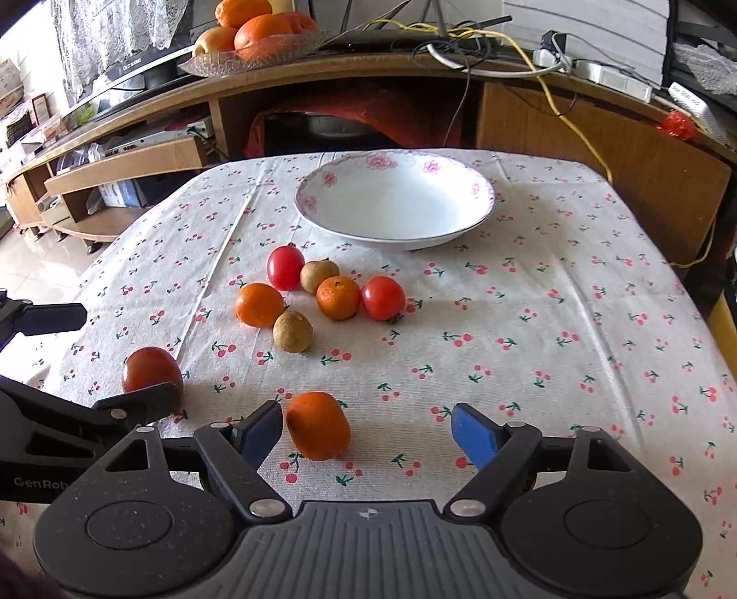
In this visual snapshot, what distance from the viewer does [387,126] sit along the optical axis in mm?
449

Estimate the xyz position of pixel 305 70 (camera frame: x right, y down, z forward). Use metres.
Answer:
(-0.086, -0.339, 0.357)

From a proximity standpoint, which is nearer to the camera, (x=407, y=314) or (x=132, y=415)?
(x=132, y=415)

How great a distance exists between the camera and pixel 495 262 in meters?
0.267

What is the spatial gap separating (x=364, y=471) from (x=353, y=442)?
0.018 meters

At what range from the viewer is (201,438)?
0.080m

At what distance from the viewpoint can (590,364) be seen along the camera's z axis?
194mm

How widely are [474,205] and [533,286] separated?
101 millimetres

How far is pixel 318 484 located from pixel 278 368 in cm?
8.0

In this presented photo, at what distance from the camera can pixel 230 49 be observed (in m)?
0.343

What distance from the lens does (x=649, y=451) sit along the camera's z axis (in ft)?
0.477

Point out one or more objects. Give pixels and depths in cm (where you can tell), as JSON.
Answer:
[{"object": "empty white bowl", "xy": [396, 233]}, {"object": "orange mandarin", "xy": [318, 432], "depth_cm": 15.2}]

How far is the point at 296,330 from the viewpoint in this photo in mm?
206

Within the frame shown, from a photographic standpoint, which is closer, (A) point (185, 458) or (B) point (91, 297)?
(A) point (185, 458)

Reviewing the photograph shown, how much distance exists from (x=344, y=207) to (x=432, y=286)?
5.14 inches

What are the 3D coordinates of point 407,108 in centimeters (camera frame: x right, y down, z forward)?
(6.3, -35.5, 48.0)

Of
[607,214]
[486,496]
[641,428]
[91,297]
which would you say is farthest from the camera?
[607,214]

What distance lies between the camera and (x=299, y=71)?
359 millimetres
